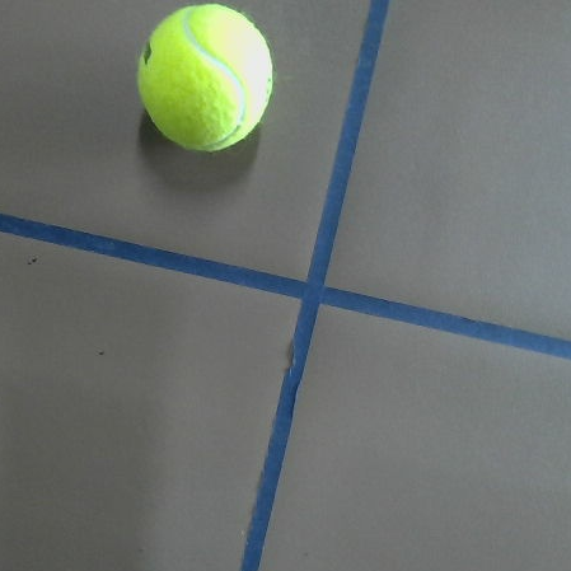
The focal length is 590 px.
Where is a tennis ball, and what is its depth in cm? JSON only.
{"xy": [206, 64], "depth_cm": 26.8}
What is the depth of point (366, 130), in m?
0.333
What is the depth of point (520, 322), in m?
0.336
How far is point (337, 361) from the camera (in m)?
0.338
